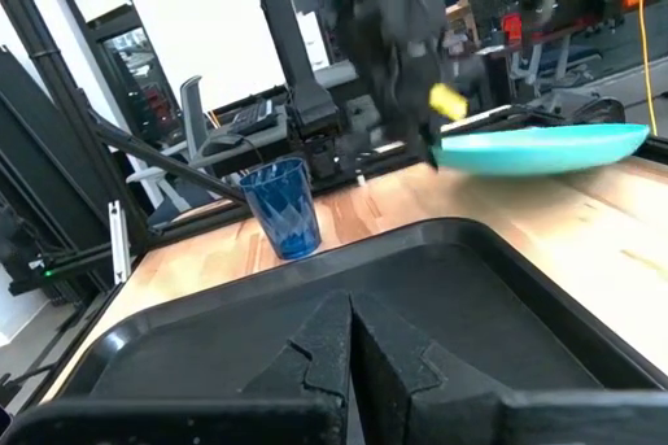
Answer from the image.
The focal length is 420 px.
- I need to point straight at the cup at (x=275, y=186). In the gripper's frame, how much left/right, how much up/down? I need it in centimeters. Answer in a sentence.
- It's 5.0 cm left and 6.0 cm down.
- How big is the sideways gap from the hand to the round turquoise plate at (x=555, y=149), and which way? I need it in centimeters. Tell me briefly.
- About 23.1 cm right, I think.
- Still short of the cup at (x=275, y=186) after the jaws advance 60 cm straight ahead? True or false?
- False.
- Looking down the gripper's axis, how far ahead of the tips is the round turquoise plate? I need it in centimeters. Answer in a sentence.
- It's 32.0 cm.
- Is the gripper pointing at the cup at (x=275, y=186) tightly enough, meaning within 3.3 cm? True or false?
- False.
